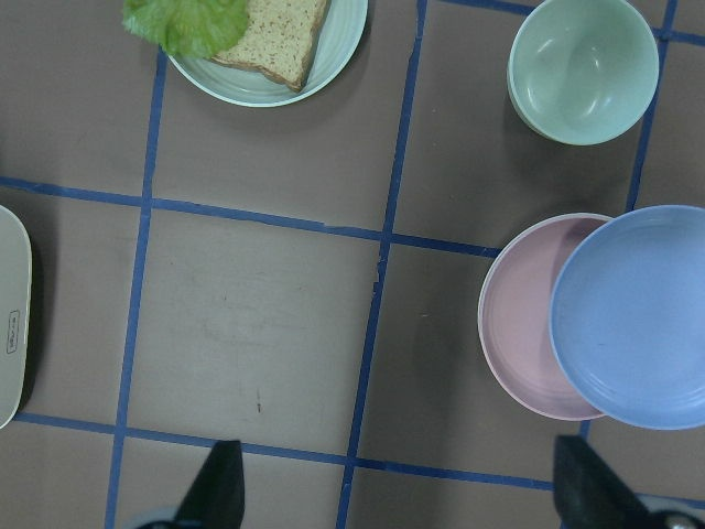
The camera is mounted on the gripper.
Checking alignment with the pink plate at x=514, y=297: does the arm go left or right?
right
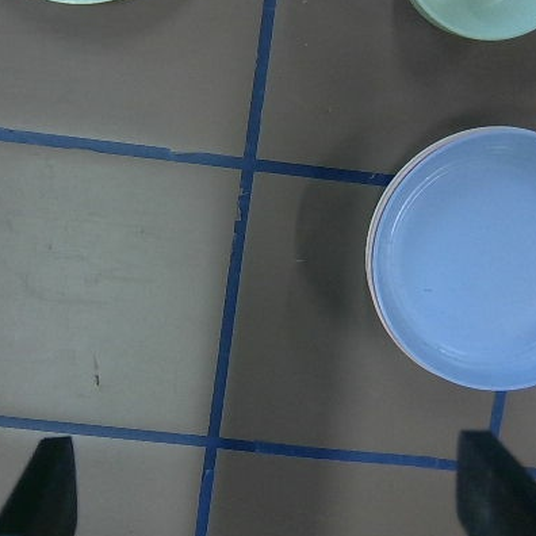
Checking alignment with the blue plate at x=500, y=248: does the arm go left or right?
right
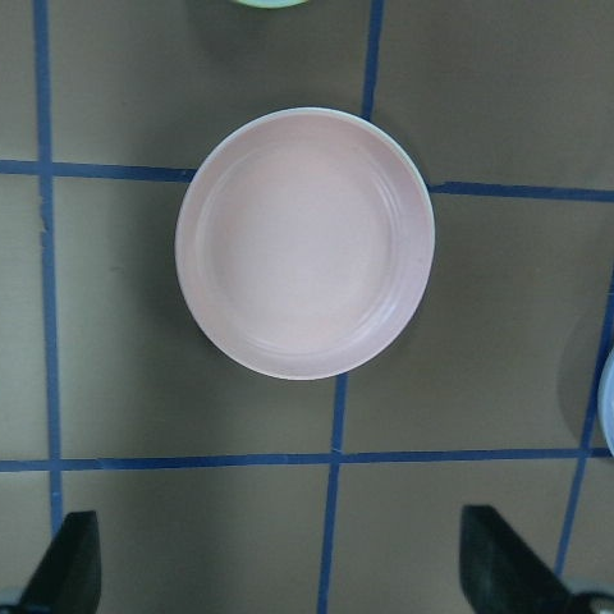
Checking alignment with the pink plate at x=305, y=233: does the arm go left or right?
right
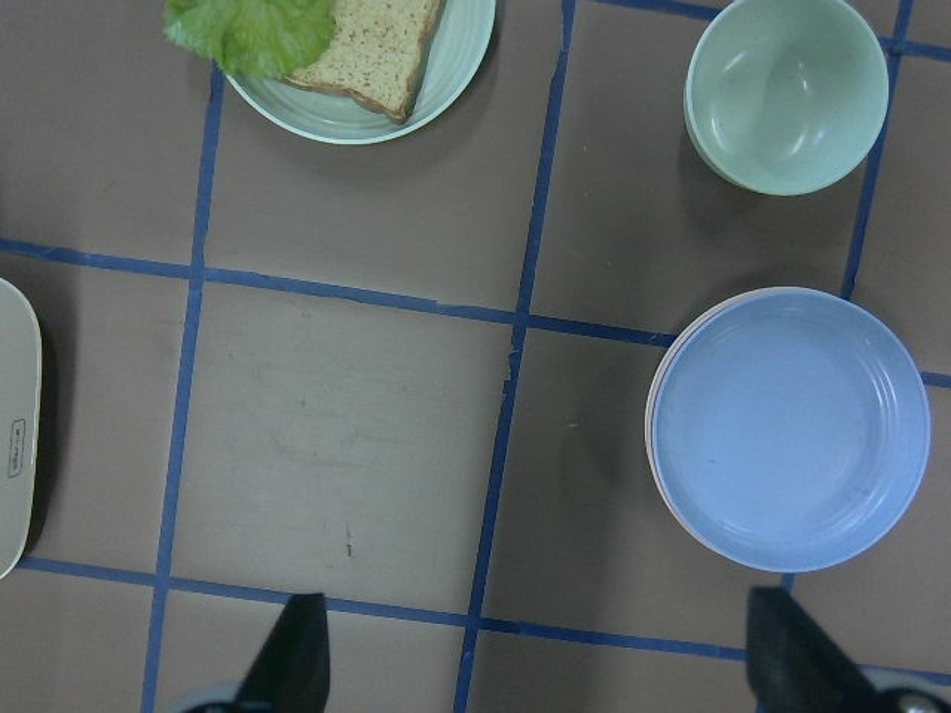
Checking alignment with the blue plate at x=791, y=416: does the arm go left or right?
right
